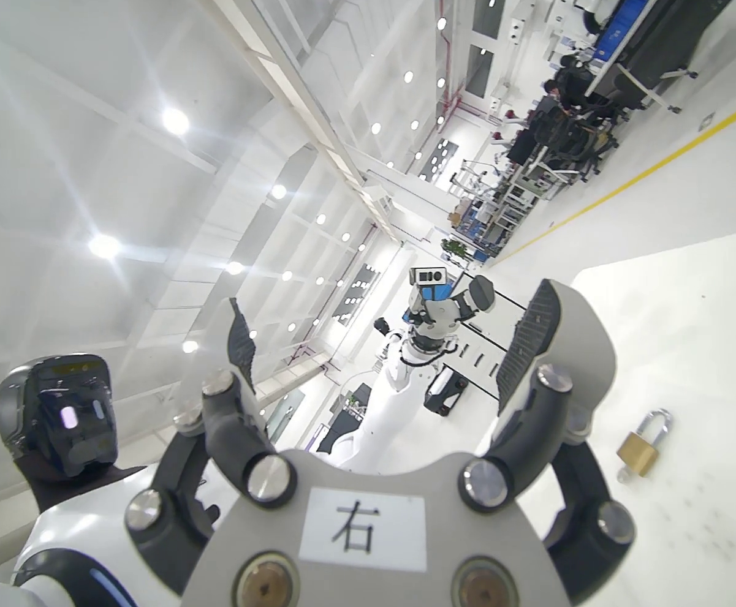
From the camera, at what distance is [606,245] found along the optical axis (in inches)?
90.88

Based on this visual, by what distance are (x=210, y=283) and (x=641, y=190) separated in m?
5.973

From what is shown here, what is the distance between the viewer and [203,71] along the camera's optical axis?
3.398 metres

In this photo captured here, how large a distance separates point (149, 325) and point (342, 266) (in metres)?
4.404

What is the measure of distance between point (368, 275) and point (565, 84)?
504.0 cm

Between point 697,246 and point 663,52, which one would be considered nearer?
point 697,246

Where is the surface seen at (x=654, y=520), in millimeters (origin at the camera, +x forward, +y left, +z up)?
(260, -276, -211)

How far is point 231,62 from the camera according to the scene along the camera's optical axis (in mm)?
3598

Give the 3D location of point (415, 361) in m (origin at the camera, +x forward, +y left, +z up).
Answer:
(0.567, -0.099, -0.108)

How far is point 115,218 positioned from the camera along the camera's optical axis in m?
3.627

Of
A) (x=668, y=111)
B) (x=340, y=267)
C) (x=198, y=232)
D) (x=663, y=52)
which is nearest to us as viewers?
(x=663, y=52)

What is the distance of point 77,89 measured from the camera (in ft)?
8.412

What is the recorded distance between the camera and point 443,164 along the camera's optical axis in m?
6.796

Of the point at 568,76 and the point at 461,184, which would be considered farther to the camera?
the point at 461,184

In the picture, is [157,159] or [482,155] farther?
[482,155]

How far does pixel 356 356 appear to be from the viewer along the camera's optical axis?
6.959 meters

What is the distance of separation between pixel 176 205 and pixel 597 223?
535.2cm

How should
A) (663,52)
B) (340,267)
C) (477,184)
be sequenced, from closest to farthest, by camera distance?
(663,52) < (477,184) < (340,267)

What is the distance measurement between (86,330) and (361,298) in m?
5.140

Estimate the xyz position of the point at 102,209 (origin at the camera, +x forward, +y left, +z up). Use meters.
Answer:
(3.447, 3.351, 1.172)

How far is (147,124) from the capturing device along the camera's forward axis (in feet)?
10.820

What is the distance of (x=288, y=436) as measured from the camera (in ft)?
23.225

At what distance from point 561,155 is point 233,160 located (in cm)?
471.9
